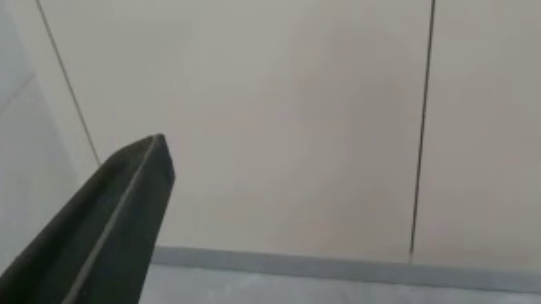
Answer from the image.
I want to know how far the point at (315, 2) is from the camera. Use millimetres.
555mm

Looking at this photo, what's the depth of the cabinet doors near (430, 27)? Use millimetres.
547mm

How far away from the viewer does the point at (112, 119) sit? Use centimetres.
69.8cm

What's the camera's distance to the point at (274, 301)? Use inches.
34.2in

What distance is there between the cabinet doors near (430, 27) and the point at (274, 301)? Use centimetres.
49.1cm

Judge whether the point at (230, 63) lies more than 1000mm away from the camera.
Nope

